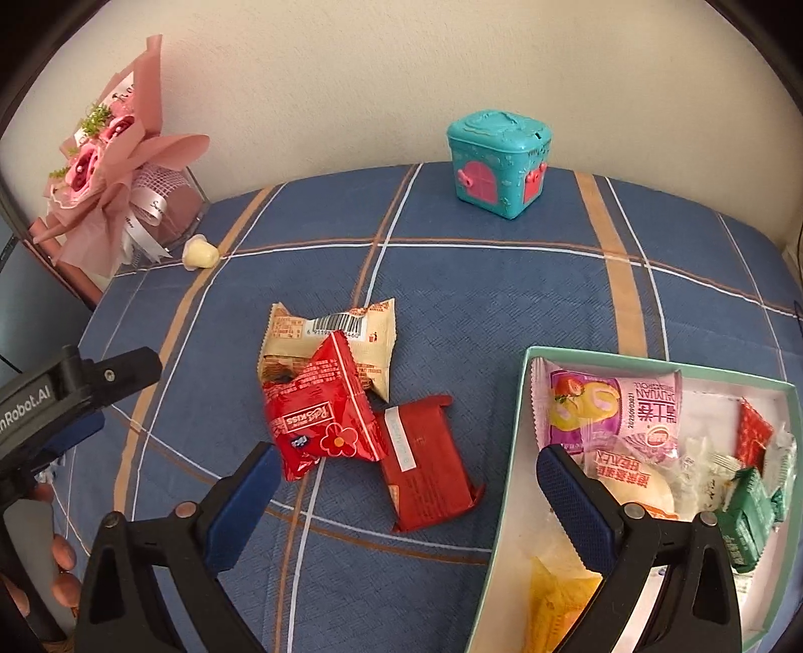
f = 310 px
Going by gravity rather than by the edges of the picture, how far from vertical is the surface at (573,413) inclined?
62 degrees

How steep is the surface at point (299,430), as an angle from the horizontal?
26 degrees

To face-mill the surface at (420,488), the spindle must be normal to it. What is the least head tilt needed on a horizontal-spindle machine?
87 degrees

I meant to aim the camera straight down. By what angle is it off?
34 degrees

